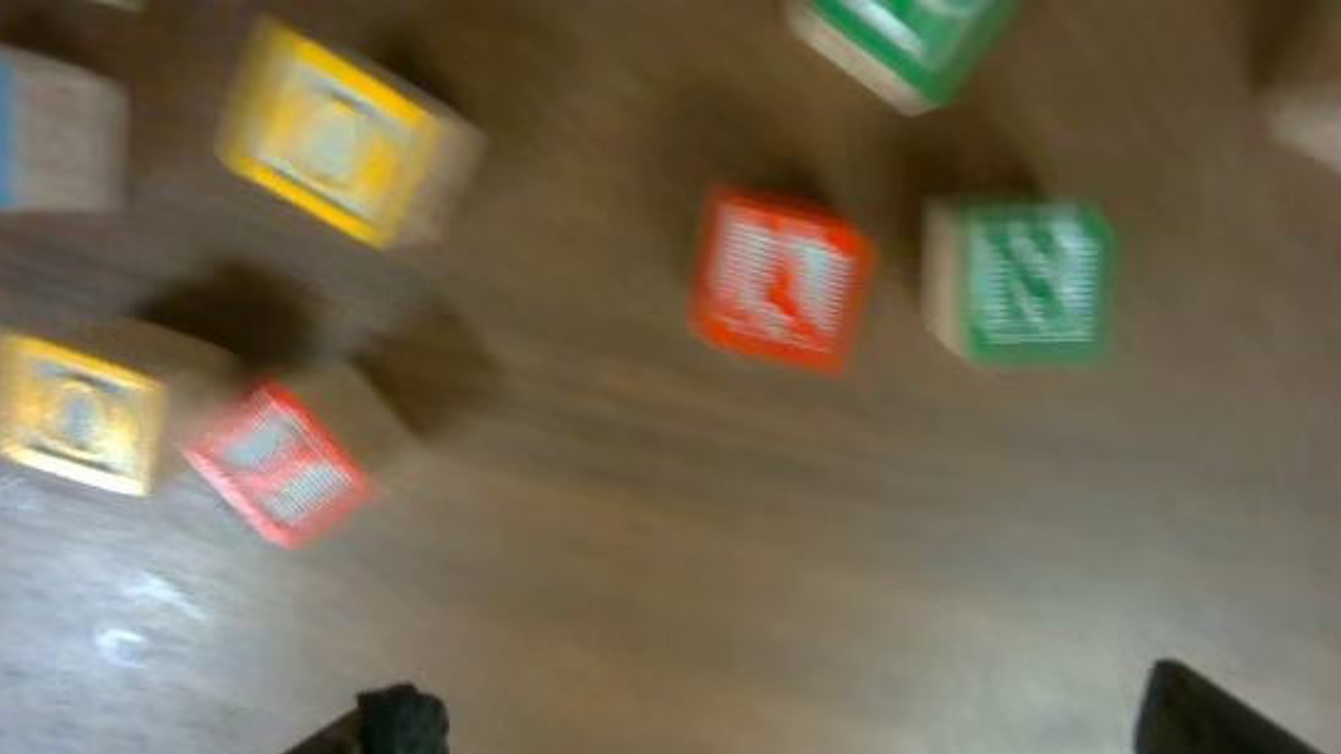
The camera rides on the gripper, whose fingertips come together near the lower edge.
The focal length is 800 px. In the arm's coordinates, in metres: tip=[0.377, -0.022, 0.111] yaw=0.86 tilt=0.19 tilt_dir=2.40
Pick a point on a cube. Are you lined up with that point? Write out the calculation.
Cube: at (1018, 256)
Going straight down, the gripper lands at: (760, 451)
Offset right in the image: about 0.053 m
Offset up in the image: about 0.051 m
Image right, in the arm's axes = (cos(yaw), sin(yaw)) = (cos(0.86), sin(0.86)) = (0.652, 0.758)
Image up, in the arm's axes = (-sin(yaw), cos(yaw)) = (-0.758, 0.652)
Move = offset right * image right + offset up * image up = 0.053 * (0.652, 0.758) + 0.051 * (-0.758, 0.652) = (-0.004, 0.073) m
New position = tip + move = (0.377, -0.022) + (-0.004, 0.073) = (0.373, 0.051) m
Length of the move = sqrt((-0.004)^2 + 0.073^2) = 0.073 m
Lined up (within 0.02 m)? 0.073 >= 0.02, so no
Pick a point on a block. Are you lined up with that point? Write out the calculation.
Block: at (340, 136)
Going straight down, the gripper lands at: (760, 451)
Offset right in the image: about -0.084 m
Offset up in the image: about 0.074 m
Image right, in the arm's axes = (cos(yaw), sin(yaw)) = (cos(0.86), sin(0.86)) = (0.652, 0.758)
Image up, in the arm's axes = (-sin(yaw), cos(yaw)) = (-0.758, 0.652)
Move = offset right * image right + offset up * image up = -0.084 * (0.652, 0.758) + 0.074 * (-0.758, 0.652) = (-0.111, -0.015) m
New position = tip + move = (0.377, -0.022) + (-0.111, -0.015) = (0.266, -0.037) m
Length of the move = sqrt((-0.111)^2 + (-0.015)^2) = 0.112 m
Lined up (within 0.02 m)? 0.112 >= 0.02, so no
